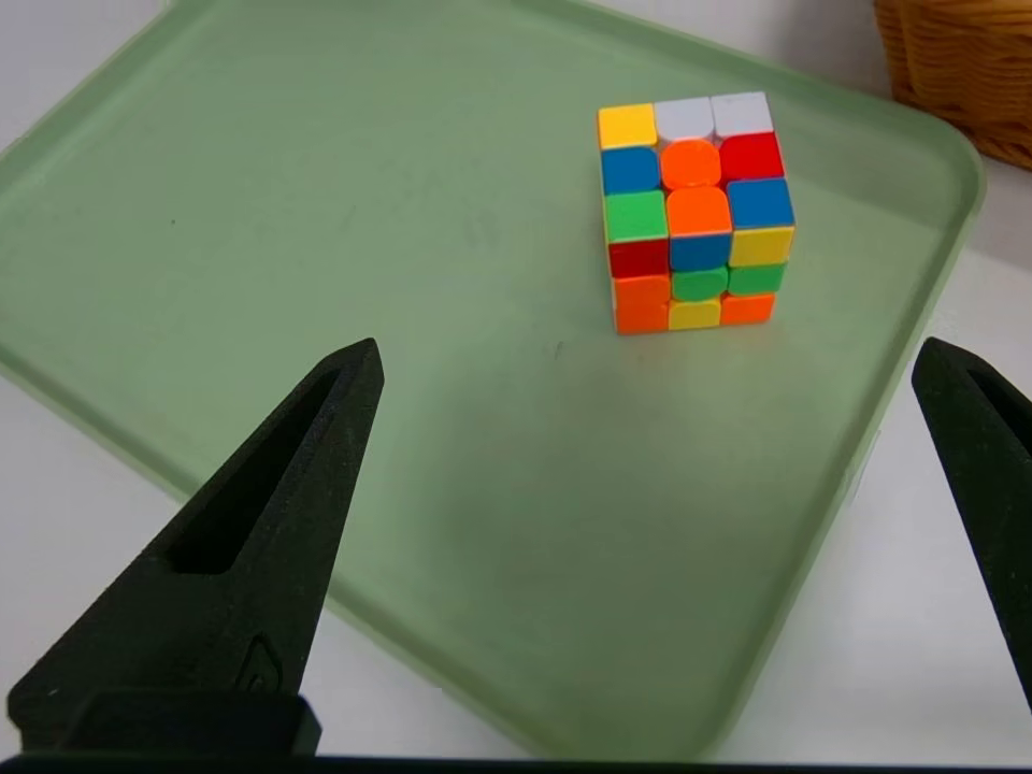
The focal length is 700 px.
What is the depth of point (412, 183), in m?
0.297
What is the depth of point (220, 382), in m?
0.264
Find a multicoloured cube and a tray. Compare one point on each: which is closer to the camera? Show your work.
Multicoloured cube: pixel (696, 191), depth ~ 21.0 cm
Tray: pixel (304, 184), depth ~ 30.2 cm
Depths: 21.0 < 30.2
Closer: multicoloured cube
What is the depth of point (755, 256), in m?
0.213
